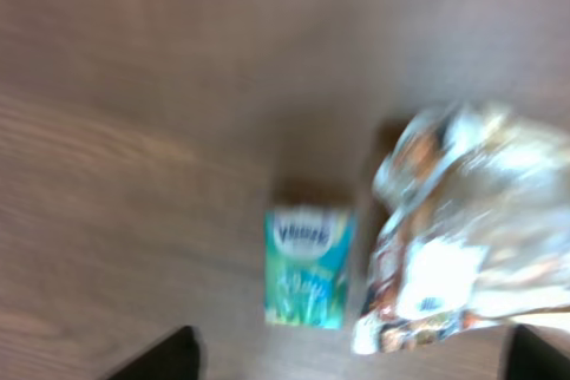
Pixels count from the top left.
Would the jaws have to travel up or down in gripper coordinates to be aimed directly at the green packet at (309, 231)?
down
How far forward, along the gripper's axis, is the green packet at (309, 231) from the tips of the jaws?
roughly 0.124 m
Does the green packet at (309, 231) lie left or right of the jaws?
left
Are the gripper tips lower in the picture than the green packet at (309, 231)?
yes
